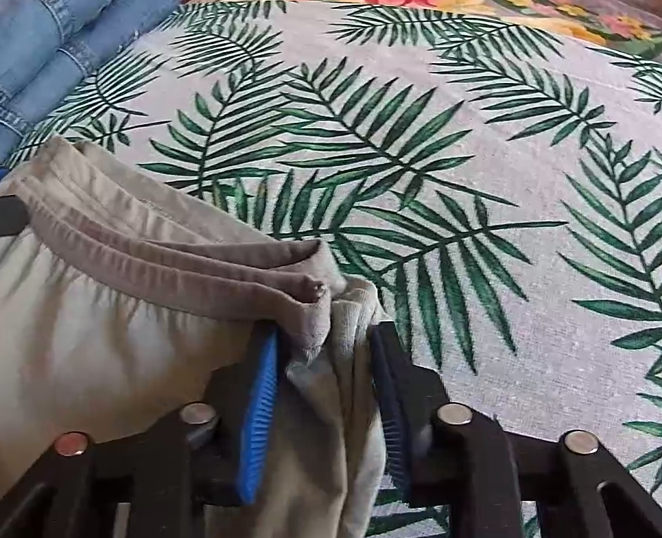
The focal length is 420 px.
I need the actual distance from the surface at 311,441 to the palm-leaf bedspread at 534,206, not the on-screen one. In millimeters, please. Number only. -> 131
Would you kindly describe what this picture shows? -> Black gripper jaws with blue ridged pads are around the edge of a beige garment lying on a white fabric printed with green palm leaves, with something blue in the upper left corner.
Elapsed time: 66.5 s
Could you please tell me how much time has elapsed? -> The elapsed time is 66.5 seconds.
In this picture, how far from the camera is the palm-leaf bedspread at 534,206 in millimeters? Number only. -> 170
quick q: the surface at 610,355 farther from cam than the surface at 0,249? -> No
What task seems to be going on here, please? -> Gripping or folding a garment
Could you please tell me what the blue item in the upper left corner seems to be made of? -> It seems to be made of denim.
